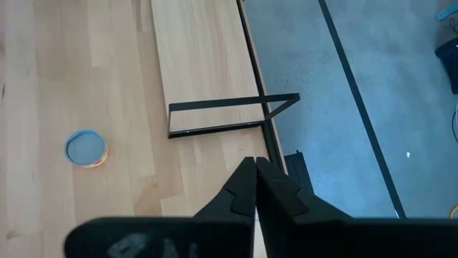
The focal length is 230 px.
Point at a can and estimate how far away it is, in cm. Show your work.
Position in the image: (86, 147)
Endpoints: (86, 130), (86, 167)
Size in the image = 167 - 130 = 37 px
True size ~ 6.5 cm
Depth = focal length * true size / size in the image = 230 * 6.5 / 37 = 40.4 cm
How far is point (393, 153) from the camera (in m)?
1.712
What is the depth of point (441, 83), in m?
2.069
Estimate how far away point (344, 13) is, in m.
2.002
